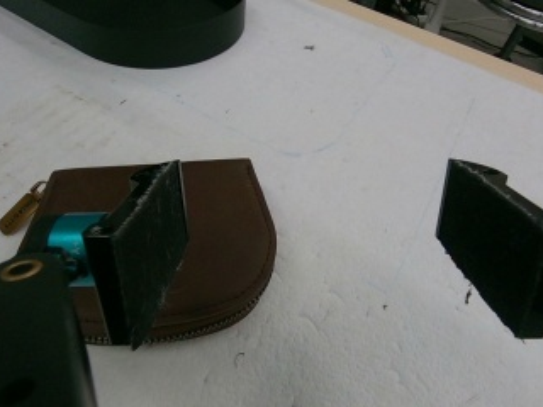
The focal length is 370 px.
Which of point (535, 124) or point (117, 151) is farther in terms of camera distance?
point (535, 124)

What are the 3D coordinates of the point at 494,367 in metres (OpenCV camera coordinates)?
(0.101, 0.074, 0.163)

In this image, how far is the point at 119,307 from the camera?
0.248 feet

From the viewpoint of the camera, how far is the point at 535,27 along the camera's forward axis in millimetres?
760

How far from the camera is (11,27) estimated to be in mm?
298

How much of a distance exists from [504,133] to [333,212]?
15.9 cm

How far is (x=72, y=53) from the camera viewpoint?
284 mm

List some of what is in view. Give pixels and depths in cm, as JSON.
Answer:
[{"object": "brown pouch", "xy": [204, 229], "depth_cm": 16.5}]

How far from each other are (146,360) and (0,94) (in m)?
0.212

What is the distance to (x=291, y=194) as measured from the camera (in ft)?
0.708

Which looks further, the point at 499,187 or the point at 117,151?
the point at 117,151

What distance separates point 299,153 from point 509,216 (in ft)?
0.538

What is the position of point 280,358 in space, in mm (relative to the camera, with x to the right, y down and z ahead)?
(4, 67, 159)

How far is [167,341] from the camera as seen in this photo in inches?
6.07

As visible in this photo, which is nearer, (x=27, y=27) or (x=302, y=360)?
(x=302, y=360)

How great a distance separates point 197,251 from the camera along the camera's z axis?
15.8 centimetres

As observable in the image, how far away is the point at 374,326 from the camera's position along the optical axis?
0.171 metres

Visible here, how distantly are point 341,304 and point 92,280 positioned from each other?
12.6 cm
